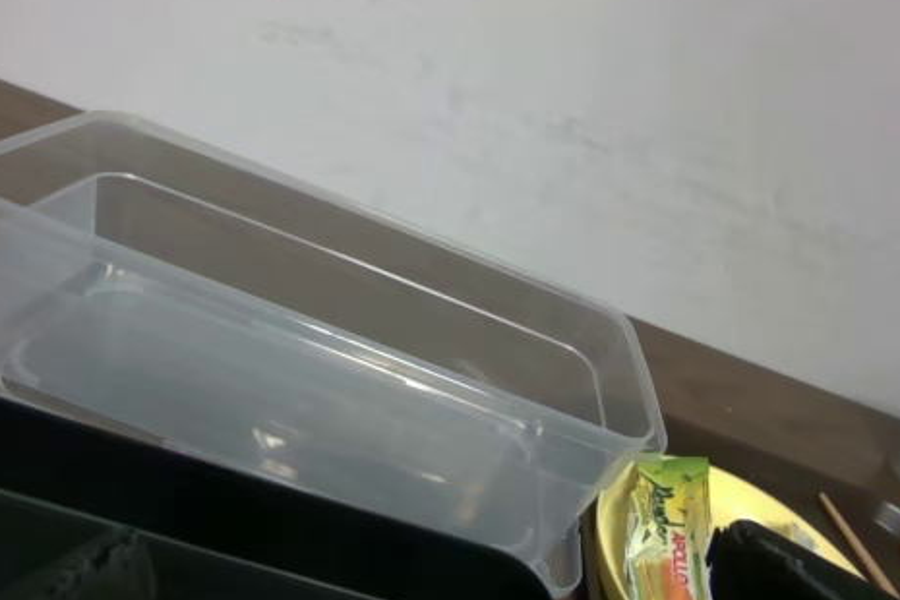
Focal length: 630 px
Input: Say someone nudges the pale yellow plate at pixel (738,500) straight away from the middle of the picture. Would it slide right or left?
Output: Right.
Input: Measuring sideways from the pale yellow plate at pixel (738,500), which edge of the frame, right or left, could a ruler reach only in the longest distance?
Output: Left.
